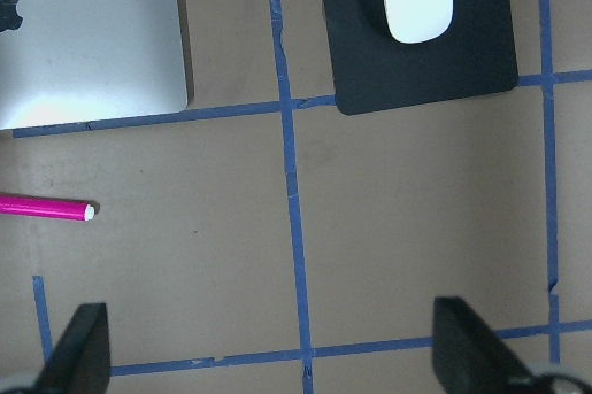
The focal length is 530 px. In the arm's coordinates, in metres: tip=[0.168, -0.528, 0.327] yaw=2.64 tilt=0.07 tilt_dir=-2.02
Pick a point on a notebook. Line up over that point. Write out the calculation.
Notebook: at (31, 74)
Where the gripper would land: (243, 167)
Offset right in the picture ≈ -0.186 m
Offset up in the picture ≈ 0.088 m
Picture right, in the arm's axes = (cos(yaw), sin(yaw)) = (cos(2.64), sin(2.64)) = (-0.877, 0.481)
Picture up, in the arm's axes = (-sin(yaw), cos(yaw)) = (-0.481, -0.877)
Move = offset right * picture right + offset up * picture up = -0.186 * (-0.877, 0.481) + 0.088 * (-0.481, -0.877) = (0.121, -0.167) m
Goal = tip + move = (0.168, -0.528) + (0.121, -0.167) = (0.289, -0.695) m
Length of the move = sqrt(0.121^2 + (-0.167)^2) = 0.206 m
Lined up before moving (within 0.02 m)? 0.206 >= 0.02, so no
